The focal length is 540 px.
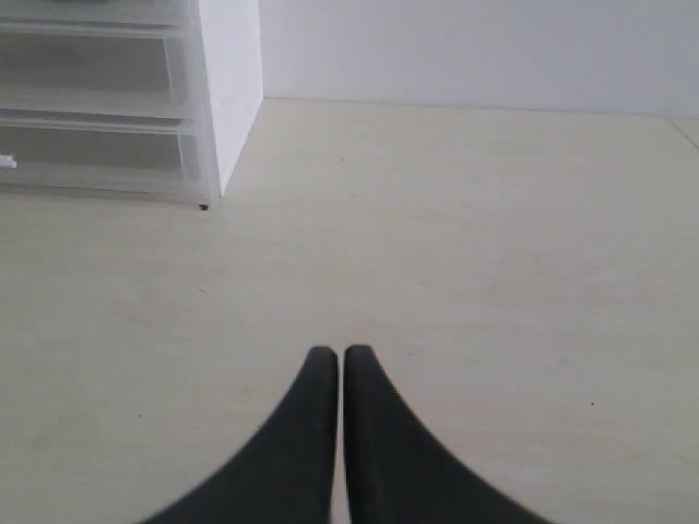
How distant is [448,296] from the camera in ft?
1.211

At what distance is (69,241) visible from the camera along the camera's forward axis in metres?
0.406

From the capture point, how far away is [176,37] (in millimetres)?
389

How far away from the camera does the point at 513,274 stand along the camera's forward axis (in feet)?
1.282

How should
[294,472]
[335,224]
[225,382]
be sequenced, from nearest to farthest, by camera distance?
[294,472] → [225,382] → [335,224]

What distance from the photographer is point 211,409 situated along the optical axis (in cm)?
29.0

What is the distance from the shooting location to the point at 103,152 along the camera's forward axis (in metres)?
0.443

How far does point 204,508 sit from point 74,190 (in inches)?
18.18

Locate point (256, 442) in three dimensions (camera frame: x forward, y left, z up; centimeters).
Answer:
(7.8, 1.3, -2.9)

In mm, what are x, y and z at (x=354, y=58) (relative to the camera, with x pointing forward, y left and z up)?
(620, -7, 209)

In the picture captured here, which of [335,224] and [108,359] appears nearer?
[108,359]

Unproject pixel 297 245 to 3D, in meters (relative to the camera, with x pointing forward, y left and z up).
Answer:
(0.411, 0.039, -0.004)

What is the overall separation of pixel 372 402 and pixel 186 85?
14.69 inches

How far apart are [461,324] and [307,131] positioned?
0.308 m

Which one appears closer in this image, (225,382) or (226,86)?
(225,382)

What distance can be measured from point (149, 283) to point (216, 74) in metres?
0.178

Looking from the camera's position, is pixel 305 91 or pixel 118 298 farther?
pixel 305 91

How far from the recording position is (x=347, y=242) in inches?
16.35

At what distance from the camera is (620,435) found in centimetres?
28.5

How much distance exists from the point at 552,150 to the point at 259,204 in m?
0.308

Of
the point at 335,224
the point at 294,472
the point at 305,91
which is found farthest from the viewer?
the point at 305,91

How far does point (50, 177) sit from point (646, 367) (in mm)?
466

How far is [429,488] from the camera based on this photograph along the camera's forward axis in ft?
0.216
